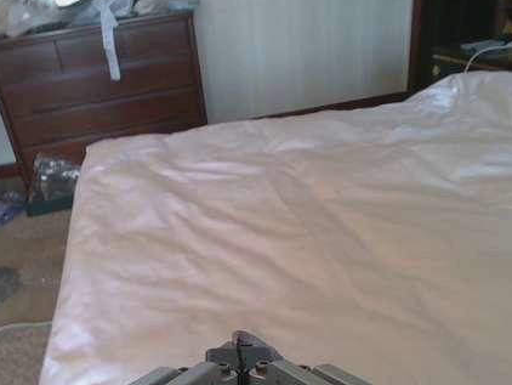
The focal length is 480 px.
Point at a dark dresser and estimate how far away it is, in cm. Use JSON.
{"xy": [60, 102], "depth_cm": 271.4}
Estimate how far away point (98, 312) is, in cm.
70.0
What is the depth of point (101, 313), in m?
0.70
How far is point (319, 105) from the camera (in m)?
3.49
